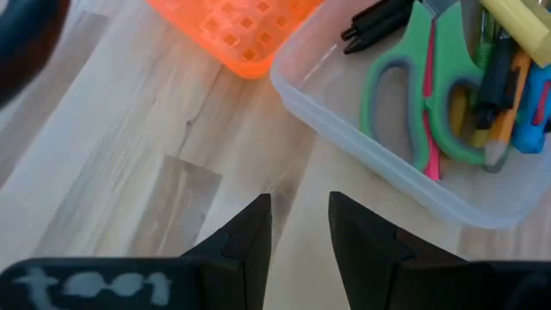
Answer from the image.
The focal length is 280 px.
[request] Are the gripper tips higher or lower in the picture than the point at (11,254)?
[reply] In the picture, the gripper tips appear higher than the point at (11,254).
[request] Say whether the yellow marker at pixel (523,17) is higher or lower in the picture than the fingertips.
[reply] The yellow marker at pixel (523,17) is higher in the picture.
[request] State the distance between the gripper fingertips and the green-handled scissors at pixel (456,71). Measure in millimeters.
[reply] Something like 106 millimeters.
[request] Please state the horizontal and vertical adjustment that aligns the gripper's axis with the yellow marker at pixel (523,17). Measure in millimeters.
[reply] The sideways and vertical offset from the gripper's axis to the yellow marker at pixel (523,17) is 105 millimeters right and 73 millimeters up.
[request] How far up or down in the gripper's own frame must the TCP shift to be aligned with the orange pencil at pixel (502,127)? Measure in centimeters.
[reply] The TCP, moving up or down in the gripper frame to center on the orange pencil at pixel (502,127), needs to go 2.6 centimeters up.
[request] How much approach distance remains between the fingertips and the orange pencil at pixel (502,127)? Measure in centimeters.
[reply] Something like 2.4 centimeters.
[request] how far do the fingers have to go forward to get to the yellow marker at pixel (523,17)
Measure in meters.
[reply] Around 0.048 meters forward.
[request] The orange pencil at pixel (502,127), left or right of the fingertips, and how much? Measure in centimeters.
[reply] 9.0 centimeters right.
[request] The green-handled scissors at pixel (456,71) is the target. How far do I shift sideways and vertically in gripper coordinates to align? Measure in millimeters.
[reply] Move the gripper 80 millimeters right and 49 millimeters up.
